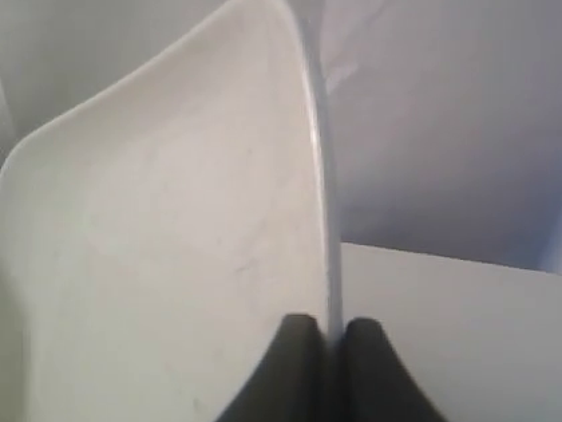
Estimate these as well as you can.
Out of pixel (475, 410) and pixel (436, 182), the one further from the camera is pixel (436, 182).
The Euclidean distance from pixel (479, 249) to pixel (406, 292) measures 15.0 cm.
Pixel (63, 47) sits 51.1 cm from the camera.
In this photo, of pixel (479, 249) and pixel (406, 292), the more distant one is pixel (479, 249).
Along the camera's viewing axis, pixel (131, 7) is 47.9 cm out.
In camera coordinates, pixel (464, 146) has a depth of 53.0 cm.
